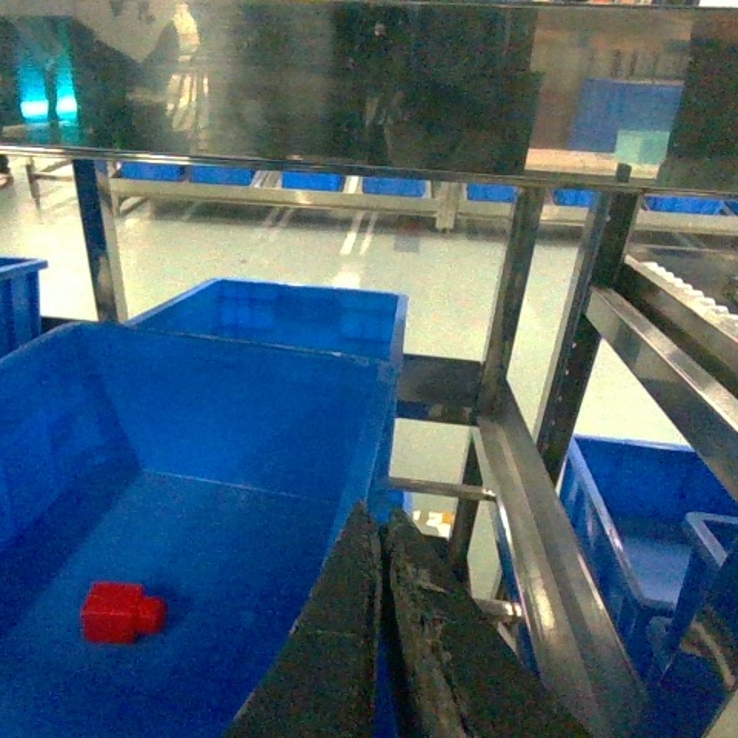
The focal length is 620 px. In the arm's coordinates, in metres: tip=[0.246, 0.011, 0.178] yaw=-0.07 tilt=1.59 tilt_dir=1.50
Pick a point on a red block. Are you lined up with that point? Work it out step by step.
Red block: pixel (120, 612)
Spot straight below the gripper: below the image
Error right in the image ≈ -0.156 m
Error up in the image ≈ 0.234 m
Image right, in the arm's axes = (cos(yaw), sin(yaw)) = (cos(-0.07), sin(-0.07)) = (0.998, -0.070)
Image up, in the arm's axes = (-sin(yaw), cos(yaw)) = (0.070, 0.998)
Move = error right * image right + error up * image up = -0.156 * (0.998, -0.070) + 0.234 * (0.070, 0.998) = (-0.139, 0.244) m
Goal = tip + move = (0.246, 0.011) + (-0.139, 0.244) = (0.107, 0.255) m
Distance to move = sqrt((-0.139)^2 + 0.244^2) = 0.281 m
Lined up (within 0.02 m)? 0.281 >= 0.02, so no
